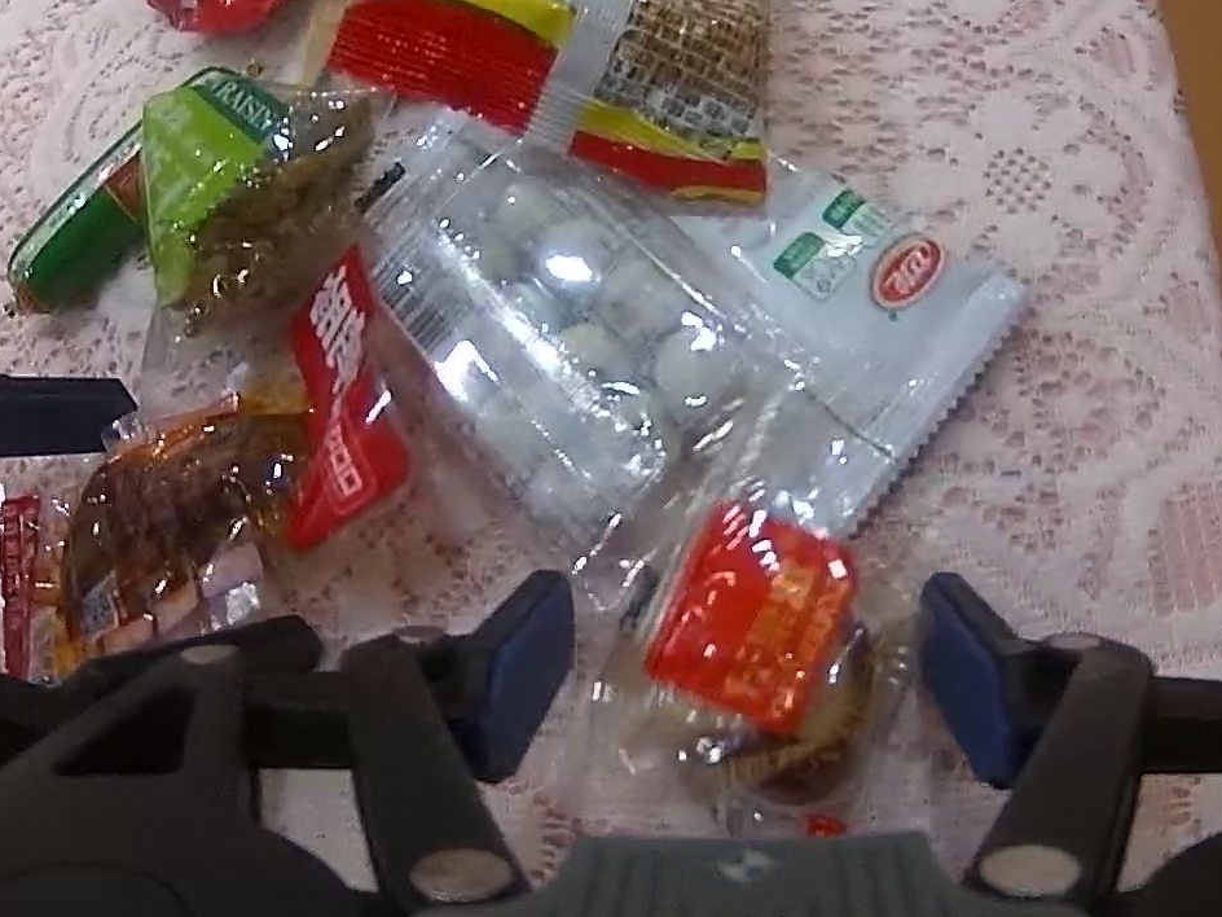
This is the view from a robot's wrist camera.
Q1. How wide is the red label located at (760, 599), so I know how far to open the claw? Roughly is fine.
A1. 2 cm

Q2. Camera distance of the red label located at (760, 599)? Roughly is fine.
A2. 12 cm

